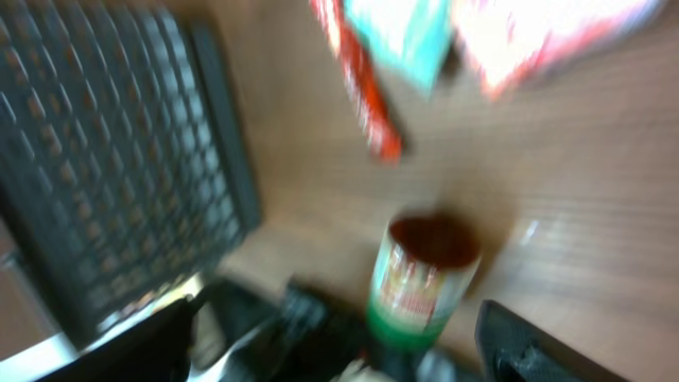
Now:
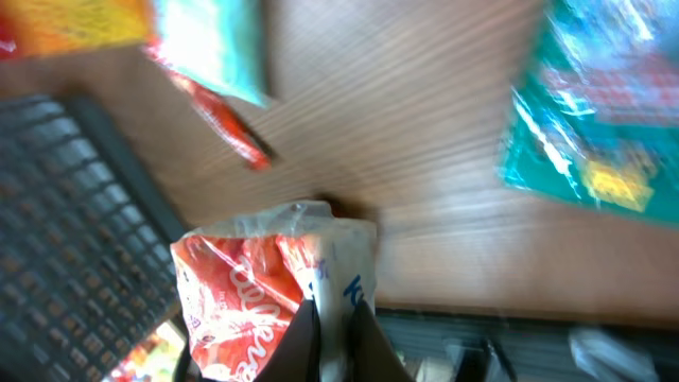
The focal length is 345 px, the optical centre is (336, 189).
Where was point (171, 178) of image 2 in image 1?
[263, 135]
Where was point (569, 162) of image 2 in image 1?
out of view
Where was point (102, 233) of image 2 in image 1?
[178, 169]
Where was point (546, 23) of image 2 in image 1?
out of view
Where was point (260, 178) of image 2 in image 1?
[378, 171]
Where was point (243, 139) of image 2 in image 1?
[380, 119]
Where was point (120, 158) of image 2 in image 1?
[217, 98]
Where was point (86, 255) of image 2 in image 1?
[157, 186]
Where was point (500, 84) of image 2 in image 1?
out of view
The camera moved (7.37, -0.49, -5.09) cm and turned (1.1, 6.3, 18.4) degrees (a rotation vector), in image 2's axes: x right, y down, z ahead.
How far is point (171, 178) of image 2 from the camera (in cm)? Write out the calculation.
Same point in image 1: (263, 135)
Lens distortion: small
Without the rotation = (263, 135) rotated by (-1.1, -6.3, -18.4) degrees = (210, 173)
Parallax in x = 210 - 171 = 39 px
Pixels from centre = 210 - 336 = -126 px
Depth = (focal length × move right - pixels from centre × move ahead) / parallax = (345 × 7.37 - (-126) × (-5.09)) / 39 = (2542.65 - 641.34) / 39 = 1901.31 / 39 = 48.8 cm
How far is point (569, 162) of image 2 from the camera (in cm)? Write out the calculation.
Same point in image 1: out of view, so can't triangulate
Depth by eye ≈ 16.6 cm
